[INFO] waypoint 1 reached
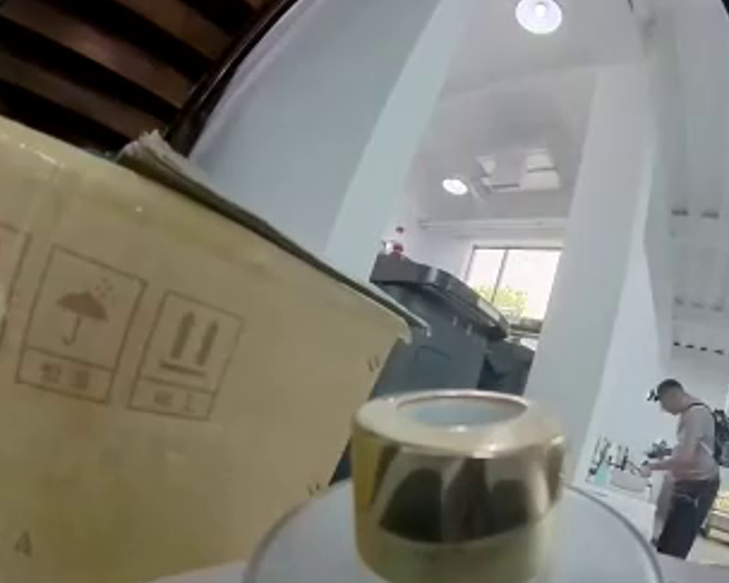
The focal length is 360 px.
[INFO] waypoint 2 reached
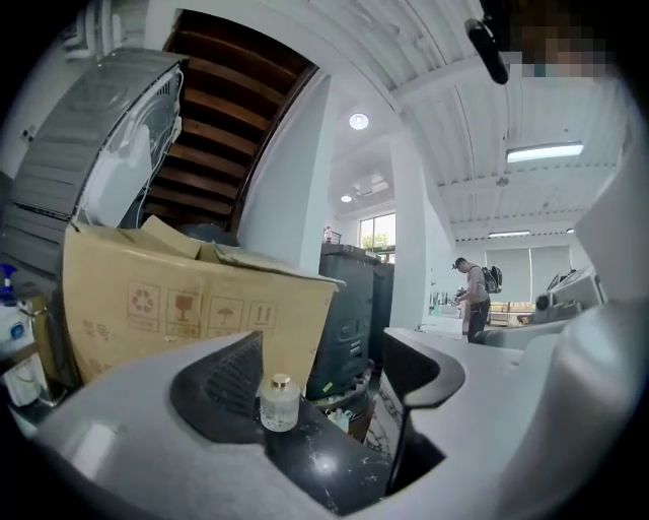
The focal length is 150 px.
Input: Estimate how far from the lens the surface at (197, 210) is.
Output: About 162.8 centimetres.
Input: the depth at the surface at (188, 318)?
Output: About 17.1 centimetres.
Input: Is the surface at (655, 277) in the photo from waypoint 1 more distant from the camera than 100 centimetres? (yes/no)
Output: Yes.
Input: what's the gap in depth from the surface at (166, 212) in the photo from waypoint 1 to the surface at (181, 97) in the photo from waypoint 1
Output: About 145.9 centimetres.
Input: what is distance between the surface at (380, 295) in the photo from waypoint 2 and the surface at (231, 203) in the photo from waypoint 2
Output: About 203.3 centimetres.
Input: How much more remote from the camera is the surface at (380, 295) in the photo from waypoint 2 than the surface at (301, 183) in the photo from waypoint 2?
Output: About 65.2 centimetres.
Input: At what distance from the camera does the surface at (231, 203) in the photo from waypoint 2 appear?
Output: About 172.8 centimetres.
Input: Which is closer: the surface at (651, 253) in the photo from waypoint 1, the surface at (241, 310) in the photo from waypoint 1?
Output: The surface at (241, 310) in the photo from waypoint 1.
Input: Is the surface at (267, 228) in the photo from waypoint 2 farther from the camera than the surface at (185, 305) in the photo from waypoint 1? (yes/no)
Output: Yes.
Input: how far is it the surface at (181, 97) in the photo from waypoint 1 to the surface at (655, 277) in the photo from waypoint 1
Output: About 384.6 centimetres.
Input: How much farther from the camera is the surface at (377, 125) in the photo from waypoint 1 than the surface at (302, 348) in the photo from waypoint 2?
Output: 29.4 centimetres.
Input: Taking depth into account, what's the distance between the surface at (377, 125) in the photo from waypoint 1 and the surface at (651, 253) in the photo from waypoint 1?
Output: About 301.2 centimetres.
